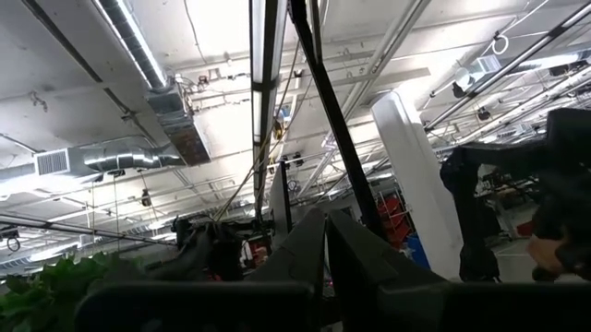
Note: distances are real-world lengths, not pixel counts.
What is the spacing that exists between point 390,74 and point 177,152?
246.8 cm

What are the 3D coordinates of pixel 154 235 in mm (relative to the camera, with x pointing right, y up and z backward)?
(-2308, -1075, -4788)

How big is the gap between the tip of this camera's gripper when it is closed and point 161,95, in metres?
2.45

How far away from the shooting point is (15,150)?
281.4 centimetres

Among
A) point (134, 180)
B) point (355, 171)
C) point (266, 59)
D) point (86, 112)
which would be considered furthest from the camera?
point (134, 180)

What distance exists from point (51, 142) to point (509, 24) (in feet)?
15.69

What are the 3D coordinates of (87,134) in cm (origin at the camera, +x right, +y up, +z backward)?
(-208.4, 34.4, -292.8)

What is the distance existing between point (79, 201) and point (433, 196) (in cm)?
434.2

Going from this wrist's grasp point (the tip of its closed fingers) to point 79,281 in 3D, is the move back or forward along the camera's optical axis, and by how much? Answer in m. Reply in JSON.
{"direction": "forward", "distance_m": 0.406}

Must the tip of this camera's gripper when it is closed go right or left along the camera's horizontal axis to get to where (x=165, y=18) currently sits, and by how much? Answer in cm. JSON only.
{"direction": "left", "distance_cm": 90.2}

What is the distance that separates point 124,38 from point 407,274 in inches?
83.39

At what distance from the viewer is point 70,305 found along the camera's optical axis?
1.641ft

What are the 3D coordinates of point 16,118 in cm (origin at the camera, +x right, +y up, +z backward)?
(-235.7, 42.2, -247.5)

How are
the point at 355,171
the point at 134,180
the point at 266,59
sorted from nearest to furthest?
the point at 355,171 < the point at 266,59 < the point at 134,180

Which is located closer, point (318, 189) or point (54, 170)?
point (54, 170)

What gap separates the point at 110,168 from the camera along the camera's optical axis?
9.680 feet

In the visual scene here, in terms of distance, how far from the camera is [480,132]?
15.818 feet

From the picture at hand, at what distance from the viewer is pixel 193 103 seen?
9.301 feet

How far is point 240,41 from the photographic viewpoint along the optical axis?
235.6 centimetres

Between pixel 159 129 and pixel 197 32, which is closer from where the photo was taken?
pixel 197 32

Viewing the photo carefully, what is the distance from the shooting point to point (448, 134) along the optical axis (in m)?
4.90

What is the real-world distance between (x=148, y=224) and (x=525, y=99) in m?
6.18

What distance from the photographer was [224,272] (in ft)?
2.21

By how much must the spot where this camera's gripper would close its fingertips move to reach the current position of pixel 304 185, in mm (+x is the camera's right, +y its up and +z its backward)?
(91, -259, -4828)

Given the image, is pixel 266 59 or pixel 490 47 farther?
pixel 490 47

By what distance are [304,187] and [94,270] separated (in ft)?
14.54

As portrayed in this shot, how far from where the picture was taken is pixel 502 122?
476.6 cm
